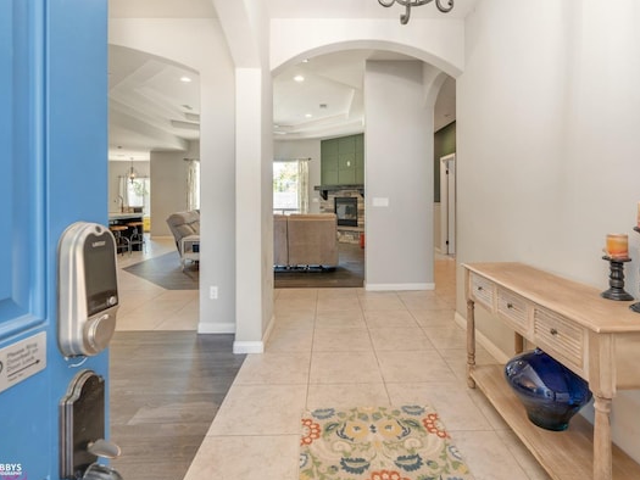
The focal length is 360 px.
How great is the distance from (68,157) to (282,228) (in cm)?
562

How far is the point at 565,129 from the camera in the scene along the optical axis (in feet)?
6.02

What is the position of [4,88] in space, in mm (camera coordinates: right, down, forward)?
(-323, -156, 385)

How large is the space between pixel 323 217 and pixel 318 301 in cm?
207

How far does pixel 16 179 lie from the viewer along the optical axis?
405 mm

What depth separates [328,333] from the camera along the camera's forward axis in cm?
323

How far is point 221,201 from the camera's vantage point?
3268mm

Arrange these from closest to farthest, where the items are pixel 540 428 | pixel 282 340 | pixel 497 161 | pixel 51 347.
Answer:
pixel 51 347 < pixel 540 428 < pixel 497 161 < pixel 282 340

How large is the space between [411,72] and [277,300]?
136 inches

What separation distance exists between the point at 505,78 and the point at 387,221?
8.16ft

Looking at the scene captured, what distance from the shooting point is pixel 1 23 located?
0.38 m

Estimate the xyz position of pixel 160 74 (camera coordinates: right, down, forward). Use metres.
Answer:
(-2.50, -2.60, 5.77)

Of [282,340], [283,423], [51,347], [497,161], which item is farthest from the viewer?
[282,340]

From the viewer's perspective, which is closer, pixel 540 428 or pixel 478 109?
pixel 540 428

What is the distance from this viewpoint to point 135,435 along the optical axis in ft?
6.17

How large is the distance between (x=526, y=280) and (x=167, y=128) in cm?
952

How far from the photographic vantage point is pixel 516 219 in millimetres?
2361

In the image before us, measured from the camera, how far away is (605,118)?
156 centimetres

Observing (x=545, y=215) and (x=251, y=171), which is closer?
(x=545, y=215)

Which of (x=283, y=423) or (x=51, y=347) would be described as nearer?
(x=51, y=347)

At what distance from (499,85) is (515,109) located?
0.32 m

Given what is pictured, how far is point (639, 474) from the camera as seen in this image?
4.40 feet

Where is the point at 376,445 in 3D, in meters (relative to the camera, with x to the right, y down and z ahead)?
(0.27, 0.99, 1.72)
